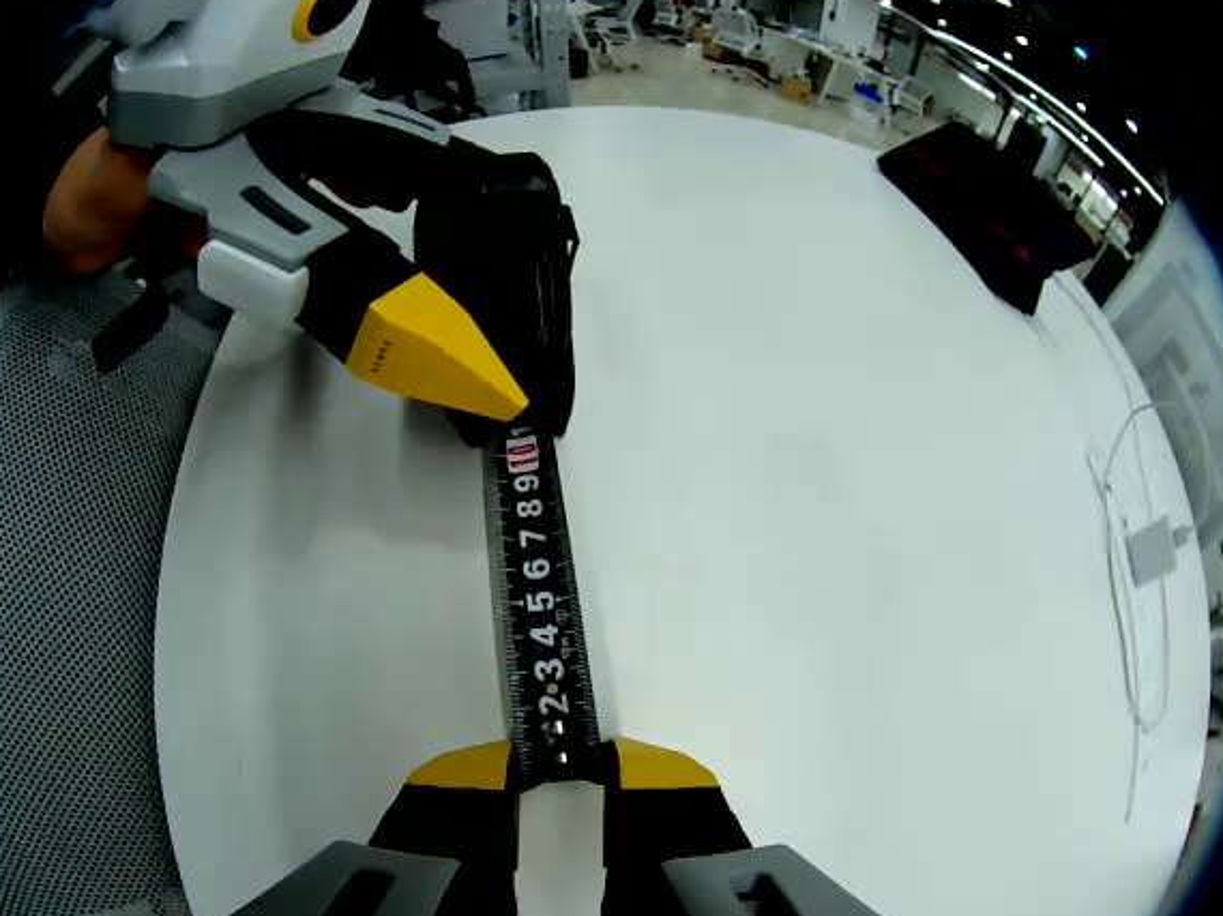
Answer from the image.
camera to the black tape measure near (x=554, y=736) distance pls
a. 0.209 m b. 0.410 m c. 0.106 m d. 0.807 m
c
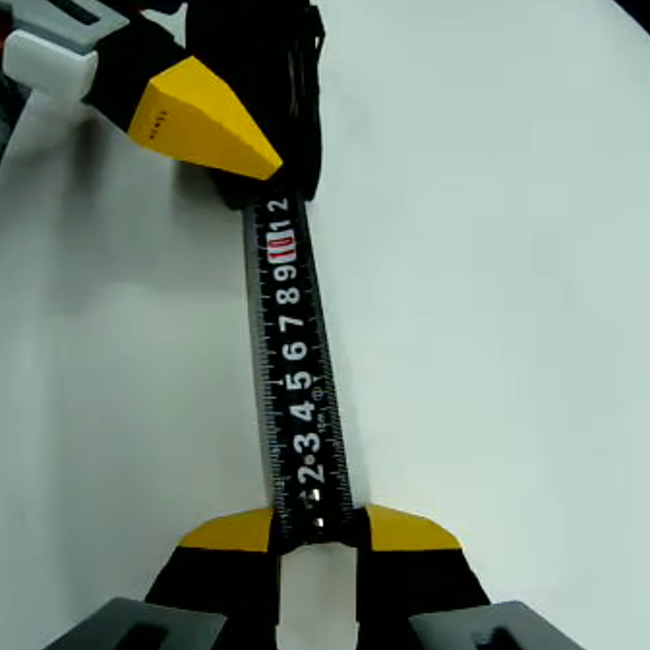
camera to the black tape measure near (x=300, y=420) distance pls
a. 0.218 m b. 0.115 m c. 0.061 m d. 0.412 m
b
